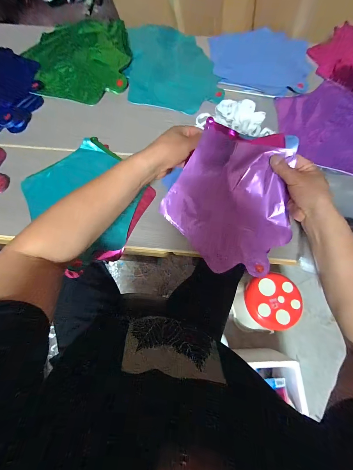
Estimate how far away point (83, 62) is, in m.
0.509
